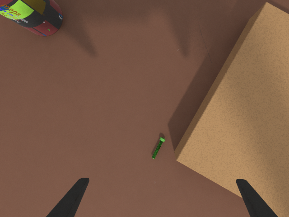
Measured from the camera, the box at [279, 118] is seven inches away.
The distance from the camera to the bolt at [158, 146] is ten inches.
The scene depth at the spot at [45, 166] is eleven inches.
A straight line from the spot at [286, 59] to the bolt at [158, 146] would be eight inches long.
